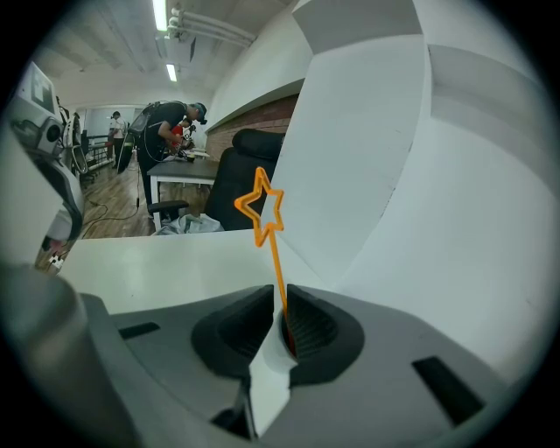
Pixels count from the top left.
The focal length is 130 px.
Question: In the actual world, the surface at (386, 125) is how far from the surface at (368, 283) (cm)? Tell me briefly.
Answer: About 33.4 cm.

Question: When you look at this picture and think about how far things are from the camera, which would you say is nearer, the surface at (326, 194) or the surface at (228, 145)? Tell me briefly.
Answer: The nearer one is the surface at (326, 194).

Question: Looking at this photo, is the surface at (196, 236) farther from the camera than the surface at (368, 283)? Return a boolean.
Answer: true

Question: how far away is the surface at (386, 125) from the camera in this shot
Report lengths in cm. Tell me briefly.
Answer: The surface at (386, 125) sits about 19.0 cm away.

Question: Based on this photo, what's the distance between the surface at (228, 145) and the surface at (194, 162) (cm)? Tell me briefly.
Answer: Approximately 53.0 cm.

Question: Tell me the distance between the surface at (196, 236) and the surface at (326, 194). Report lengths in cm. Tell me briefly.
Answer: approx 35.8 cm

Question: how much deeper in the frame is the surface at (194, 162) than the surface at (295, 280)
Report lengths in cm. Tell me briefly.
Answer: It's 109.2 cm deeper.

